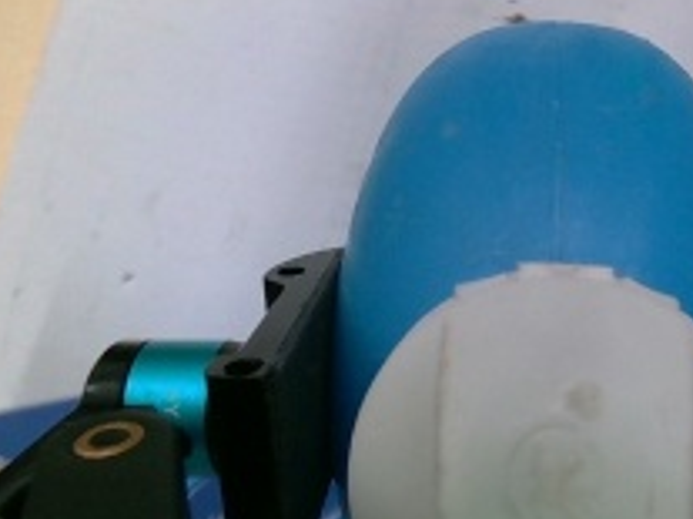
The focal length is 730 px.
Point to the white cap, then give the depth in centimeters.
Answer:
[564,473], 5.5 centimeters

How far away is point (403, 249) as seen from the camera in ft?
0.278

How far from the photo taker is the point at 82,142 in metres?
0.456

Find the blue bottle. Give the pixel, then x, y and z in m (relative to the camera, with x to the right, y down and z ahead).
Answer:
(554,172), at (0.023, -0.010, 0.079)

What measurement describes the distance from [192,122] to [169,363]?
37.2cm

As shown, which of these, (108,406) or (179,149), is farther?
(179,149)

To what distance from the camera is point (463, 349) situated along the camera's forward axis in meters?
0.063

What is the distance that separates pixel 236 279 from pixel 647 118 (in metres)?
0.363

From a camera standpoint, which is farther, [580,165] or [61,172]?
[61,172]

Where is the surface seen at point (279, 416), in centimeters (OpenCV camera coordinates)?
(-0.7, 1.7, 7.8)

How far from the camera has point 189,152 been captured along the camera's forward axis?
44.1 centimetres

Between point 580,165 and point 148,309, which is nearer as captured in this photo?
point 580,165

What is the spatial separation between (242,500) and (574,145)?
0.054 meters

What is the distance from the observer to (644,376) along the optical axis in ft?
0.189

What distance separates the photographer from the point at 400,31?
16.28 inches

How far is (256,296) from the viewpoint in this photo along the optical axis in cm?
42.8

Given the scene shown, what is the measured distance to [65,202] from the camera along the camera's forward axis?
458 mm

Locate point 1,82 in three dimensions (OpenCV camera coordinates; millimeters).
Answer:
(-199, -104, 473)

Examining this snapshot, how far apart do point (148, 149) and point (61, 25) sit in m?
0.089
